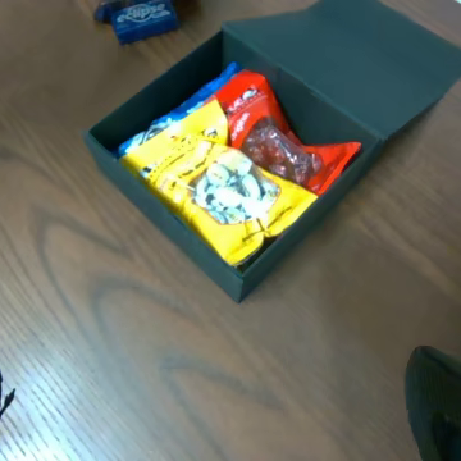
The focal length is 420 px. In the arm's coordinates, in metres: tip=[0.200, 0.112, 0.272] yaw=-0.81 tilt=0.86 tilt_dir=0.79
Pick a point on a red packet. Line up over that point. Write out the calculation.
Red packet: pixel (310, 165)
Spot straight below the gripper: (210, 409)
Error right in the picture ≈ 0.091 m
Error up in the picture ≈ 0.198 m
Picture right, in the arm's axes = (cos(yaw), sin(yaw)) = (cos(-0.81), sin(-0.81)) = (0.689, -0.724)
Picture up, in the arm's axes = (-sin(yaw), cos(yaw)) = (0.724, 0.689)
Move = error right × picture right + error up × picture up = 0.091 × (0.689, -0.724) + 0.198 × (0.724, 0.689) = (0.206, 0.071) m
Target = tip + move = (0.200, 0.112) + (0.206, 0.071) = (0.406, 0.183) m
Distance to move = √(0.206² + 0.071²) = 0.218 m
Lined up before the move (within 0.02 m)? 0.218 ≥ 0.02, so no
